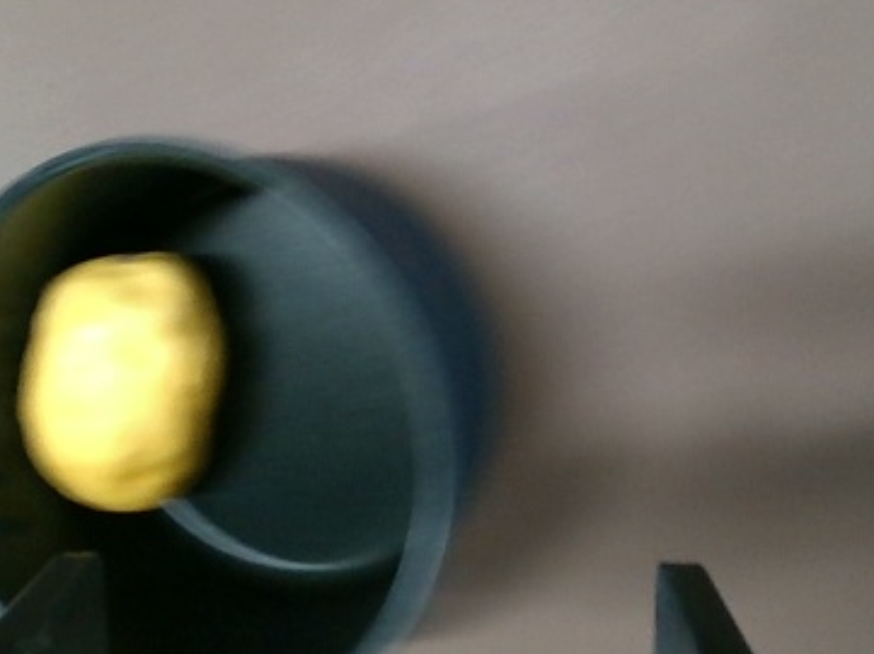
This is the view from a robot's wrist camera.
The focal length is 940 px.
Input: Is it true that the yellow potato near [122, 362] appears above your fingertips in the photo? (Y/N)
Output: Y
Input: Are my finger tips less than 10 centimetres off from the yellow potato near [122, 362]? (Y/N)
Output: N
